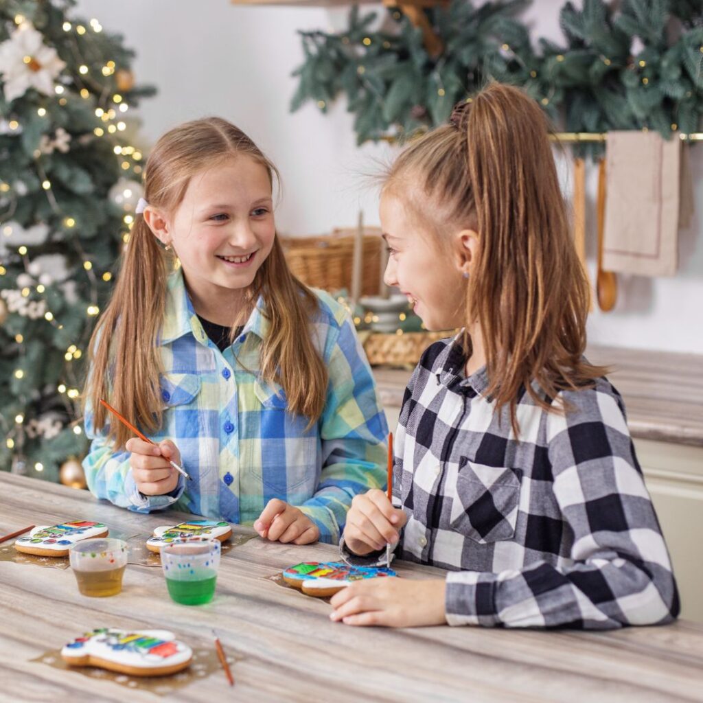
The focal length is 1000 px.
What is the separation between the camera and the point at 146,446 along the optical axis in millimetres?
1514

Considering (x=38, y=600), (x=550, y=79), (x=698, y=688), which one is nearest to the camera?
(x=698, y=688)

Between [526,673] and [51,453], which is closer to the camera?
[526,673]

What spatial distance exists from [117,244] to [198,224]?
1540 mm

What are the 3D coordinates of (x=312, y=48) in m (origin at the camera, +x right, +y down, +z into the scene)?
(-0.13, -1.01, 3.32)

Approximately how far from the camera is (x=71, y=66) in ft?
9.95

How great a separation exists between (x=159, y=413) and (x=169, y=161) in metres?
0.43

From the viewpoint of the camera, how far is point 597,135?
278cm

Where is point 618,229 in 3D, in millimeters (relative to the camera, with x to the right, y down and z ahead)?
(737, -337, 2760)

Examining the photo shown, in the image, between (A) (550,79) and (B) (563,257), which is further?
(A) (550,79)

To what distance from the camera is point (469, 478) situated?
1.29 m

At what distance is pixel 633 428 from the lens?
211 cm

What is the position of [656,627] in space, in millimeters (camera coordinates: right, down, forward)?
(339, 306, 1108)

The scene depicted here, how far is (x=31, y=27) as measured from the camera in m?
2.90

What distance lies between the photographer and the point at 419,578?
4.17 ft

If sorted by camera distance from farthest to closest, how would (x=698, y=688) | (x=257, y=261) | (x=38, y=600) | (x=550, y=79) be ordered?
(x=550, y=79), (x=257, y=261), (x=38, y=600), (x=698, y=688)

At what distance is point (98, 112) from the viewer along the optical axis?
9.96ft

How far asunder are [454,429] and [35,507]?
70cm

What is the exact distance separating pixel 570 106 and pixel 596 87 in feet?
0.33

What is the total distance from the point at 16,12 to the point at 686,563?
2.32m

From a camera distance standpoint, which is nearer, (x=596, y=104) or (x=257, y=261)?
(x=257, y=261)

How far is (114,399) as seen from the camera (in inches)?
66.6

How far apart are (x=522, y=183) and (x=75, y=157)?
7.10 feet
